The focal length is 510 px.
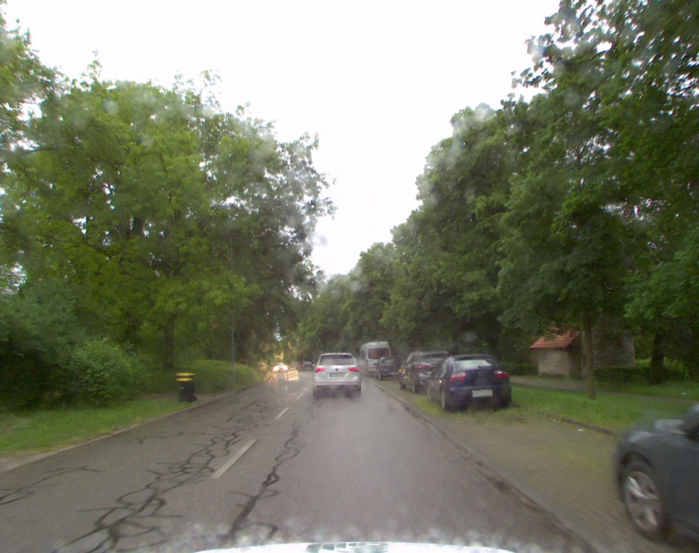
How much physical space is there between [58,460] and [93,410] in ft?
18.7

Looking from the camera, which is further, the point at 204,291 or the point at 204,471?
the point at 204,291

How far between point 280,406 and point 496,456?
958 centimetres

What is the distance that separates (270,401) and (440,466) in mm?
11621

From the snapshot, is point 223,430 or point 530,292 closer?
point 223,430

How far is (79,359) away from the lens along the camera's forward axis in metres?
14.2

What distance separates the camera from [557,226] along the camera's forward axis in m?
16.3

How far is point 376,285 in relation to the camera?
60.7 meters

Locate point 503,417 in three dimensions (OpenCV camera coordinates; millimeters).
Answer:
(3370, 3055, 10797)

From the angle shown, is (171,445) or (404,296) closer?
(171,445)

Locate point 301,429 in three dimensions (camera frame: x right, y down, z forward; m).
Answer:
(-0.95, 3.02, 9.76)

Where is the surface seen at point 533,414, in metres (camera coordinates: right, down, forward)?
(4.09, 3.03, 10.95)

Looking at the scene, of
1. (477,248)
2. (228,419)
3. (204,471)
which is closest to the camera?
(204,471)

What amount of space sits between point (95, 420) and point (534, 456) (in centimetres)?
973

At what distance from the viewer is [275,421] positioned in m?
11.3

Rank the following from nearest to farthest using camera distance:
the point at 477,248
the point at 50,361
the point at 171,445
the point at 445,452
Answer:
the point at 445,452 < the point at 171,445 < the point at 50,361 < the point at 477,248

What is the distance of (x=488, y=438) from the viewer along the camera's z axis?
27.4 feet

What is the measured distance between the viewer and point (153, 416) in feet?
44.7

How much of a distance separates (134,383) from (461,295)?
15.9 meters

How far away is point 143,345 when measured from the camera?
32.5 meters

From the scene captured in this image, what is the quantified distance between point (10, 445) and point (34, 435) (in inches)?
32.2

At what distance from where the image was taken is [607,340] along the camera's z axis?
104 ft

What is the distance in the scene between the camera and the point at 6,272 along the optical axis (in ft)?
52.5
